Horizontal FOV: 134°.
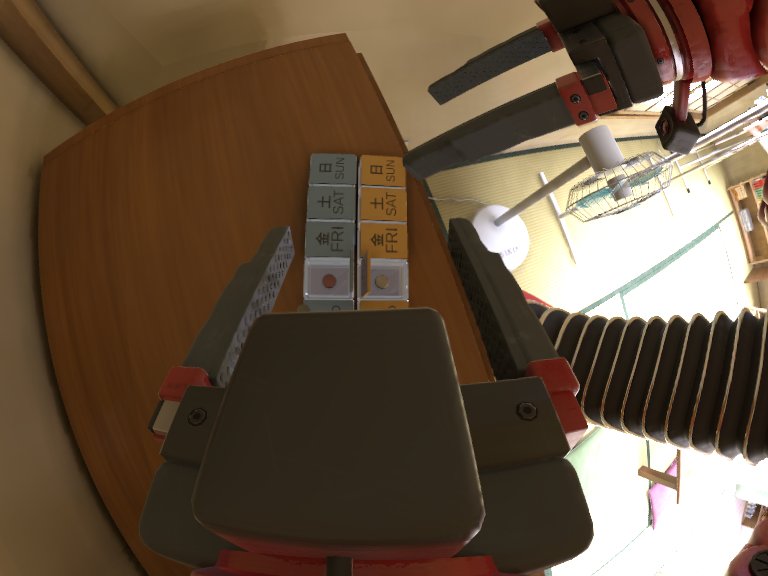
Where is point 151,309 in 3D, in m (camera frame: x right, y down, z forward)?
(-0.215, 0.020, 0.251)

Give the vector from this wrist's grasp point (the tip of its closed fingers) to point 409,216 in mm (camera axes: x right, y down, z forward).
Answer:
(31, -39, 131)

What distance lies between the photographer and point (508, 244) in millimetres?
1371

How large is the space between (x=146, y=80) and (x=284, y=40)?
0.27m

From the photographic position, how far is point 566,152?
1.56 metres

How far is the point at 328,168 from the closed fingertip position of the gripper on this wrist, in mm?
131

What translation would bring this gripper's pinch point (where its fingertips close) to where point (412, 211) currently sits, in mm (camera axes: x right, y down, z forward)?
(34, -44, 132)

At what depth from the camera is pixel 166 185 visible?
266 mm

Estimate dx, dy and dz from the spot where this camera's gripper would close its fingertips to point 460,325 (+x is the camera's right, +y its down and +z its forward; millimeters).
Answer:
(77, 61, 125)

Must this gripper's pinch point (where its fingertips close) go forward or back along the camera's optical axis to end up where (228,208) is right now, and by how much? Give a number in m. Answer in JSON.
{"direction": "forward", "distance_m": 0.107}

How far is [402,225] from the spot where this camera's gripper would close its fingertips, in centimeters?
10.8

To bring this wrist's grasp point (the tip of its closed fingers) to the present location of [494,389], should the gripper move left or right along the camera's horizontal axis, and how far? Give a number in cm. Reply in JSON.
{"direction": "right", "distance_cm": 3.0}

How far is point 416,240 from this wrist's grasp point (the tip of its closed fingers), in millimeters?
135

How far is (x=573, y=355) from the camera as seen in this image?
88.4 cm

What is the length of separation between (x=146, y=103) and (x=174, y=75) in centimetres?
26.8

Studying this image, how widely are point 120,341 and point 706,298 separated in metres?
3.10

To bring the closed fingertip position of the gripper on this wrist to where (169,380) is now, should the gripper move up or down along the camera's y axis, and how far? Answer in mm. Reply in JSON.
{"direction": "down", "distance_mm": 52}

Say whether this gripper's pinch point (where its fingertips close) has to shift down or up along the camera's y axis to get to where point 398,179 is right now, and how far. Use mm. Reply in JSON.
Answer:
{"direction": "up", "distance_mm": 67}

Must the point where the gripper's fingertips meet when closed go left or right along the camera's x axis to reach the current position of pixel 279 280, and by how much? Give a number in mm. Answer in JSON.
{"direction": "left", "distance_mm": 40}

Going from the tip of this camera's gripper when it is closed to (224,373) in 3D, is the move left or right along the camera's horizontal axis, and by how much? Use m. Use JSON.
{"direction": "left", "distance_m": 0.038}
